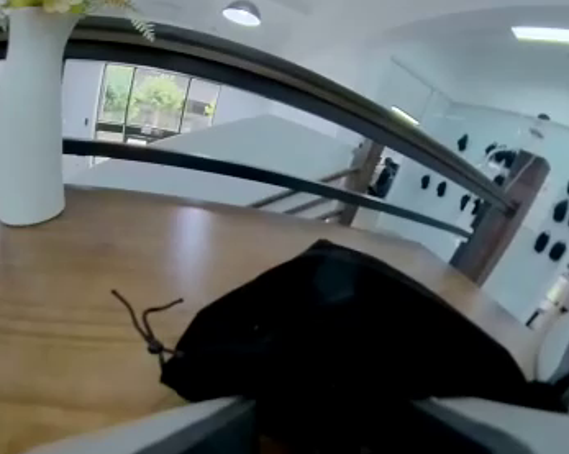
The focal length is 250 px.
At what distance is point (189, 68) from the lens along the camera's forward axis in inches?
17.23

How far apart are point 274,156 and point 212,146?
0.49 meters

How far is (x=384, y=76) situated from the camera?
10.714ft

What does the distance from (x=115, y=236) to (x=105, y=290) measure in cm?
10.7

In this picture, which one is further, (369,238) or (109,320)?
(369,238)

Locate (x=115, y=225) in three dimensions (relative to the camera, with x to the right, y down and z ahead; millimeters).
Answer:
(-224, -9, 306)

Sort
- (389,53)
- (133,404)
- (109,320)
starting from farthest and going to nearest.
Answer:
(389,53)
(109,320)
(133,404)

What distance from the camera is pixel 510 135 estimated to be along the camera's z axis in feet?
8.57

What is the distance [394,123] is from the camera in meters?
0.59

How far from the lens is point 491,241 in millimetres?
997

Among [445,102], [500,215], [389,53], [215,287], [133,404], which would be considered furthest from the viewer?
[445,102]

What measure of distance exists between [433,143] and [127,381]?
827 mm

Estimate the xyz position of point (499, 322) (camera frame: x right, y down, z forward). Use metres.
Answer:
(0.435, 0.179, 0.367)

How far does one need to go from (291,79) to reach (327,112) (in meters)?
0.11

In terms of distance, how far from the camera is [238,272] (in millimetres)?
283

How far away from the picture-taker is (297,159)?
2.11m

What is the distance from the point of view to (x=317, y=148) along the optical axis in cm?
219.5

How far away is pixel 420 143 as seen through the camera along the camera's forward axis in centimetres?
63.5

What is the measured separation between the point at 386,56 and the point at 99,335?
415.7 centimetres

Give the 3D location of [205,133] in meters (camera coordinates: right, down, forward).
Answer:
(-0.580, -0.693, 1.804)

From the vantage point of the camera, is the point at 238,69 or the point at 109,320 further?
the point at 238,69

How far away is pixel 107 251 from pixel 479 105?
470.3cm
